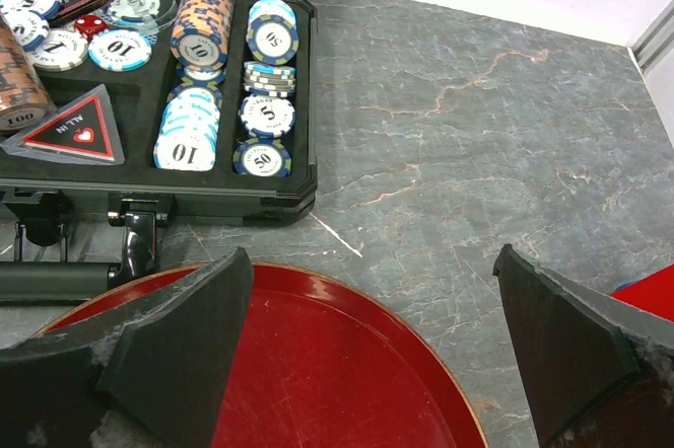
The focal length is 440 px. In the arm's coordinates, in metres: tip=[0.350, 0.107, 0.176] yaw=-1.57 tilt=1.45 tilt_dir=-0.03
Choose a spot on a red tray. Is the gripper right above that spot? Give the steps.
Red tray: at (343, 385)
Where the gripper would land: (324, 365)
Offset right in the picture ≈ 0.013 m
Offset up in the picture ≈ -0.012 m
Picture right, in the arm's axes = (cos(yaw), sin(yaw)) = (cos(-1.57), sin(-1.57)) = (0.001, -1.000)
Picture up, in the arm's axes = (-sin(yaw), cos(yaw)) = (1.000, 0.001)
Move = offset right · picture right + offset up · picture up = 0.013 · (0.001, -1.000) + (-0.012) · (1.000, 0.001) = (-0.012, -0.013) m
Target = tip + move = (0.350, 0.107) + (-0.012, -0.013) = (0.338, 0.094) m
Distance to move = √((-0.012)² + (-0.013)²) = 0.018 m
Lined up (within 0.02 m)? 0.018 < 0.02, so yes
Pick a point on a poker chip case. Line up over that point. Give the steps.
Poker chip case: at (214, 197)
Where the gripper would land: (324, 365)
Offset right in the picture ≈ -0.080 m
Offset up in the picture ≈ 0.089 m
Picture right, in the arm's axes = (cos(yaw), sin(yaw)) = (cos(-1.57), sin(-1.57)) = (0.001, -1.000)
Picture up, in the arm's axes = (-sin(yaw), cos(yaw)) = (1.000, 0.001)
Move = offset right · picture right + offset up · picture up = -0.080 · (0.001, -1.000) + 0.089 · (1.000, 0.001) = (0.089, 0.080) m
Target = tip + move = (0.350, 0.107) + (0.089, 0.080) = (0.439, 0.187) m
Distance to move = √(0.089² + 0.080²) = 0.120 m
Lined up already (within 0.02 m)? 0.120 ≥ 0.02, so no
